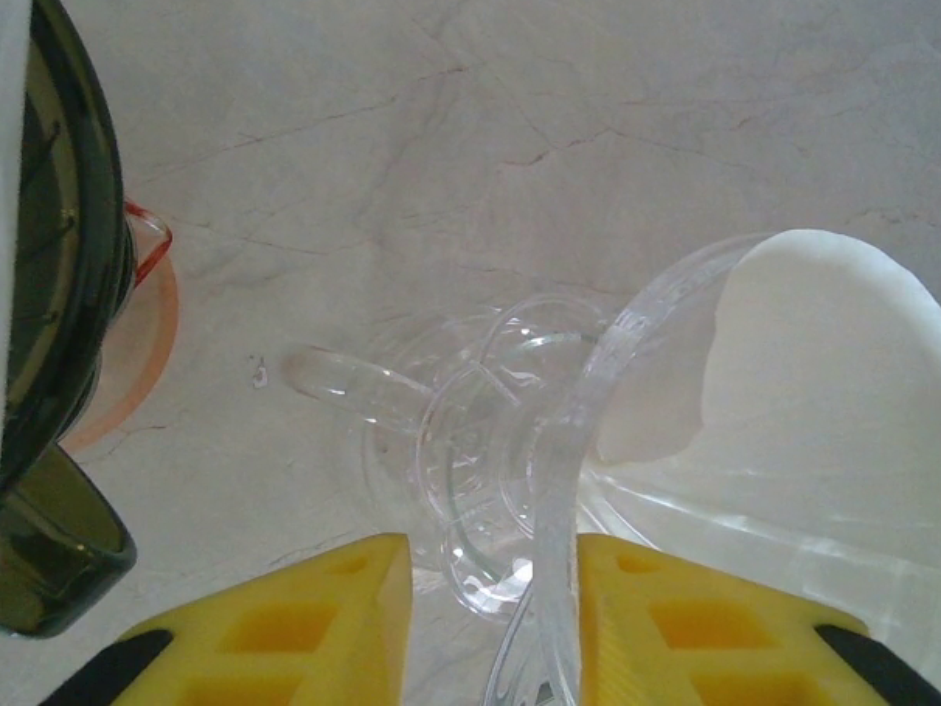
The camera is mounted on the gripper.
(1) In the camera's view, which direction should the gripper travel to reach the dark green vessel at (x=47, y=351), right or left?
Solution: Left.
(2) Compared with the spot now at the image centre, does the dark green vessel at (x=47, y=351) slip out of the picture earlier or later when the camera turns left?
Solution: Later.
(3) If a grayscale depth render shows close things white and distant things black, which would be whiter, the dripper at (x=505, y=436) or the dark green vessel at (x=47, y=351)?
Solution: The dark green vessel.
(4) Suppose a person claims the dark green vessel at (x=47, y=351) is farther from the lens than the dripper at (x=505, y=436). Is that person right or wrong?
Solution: Wrong.
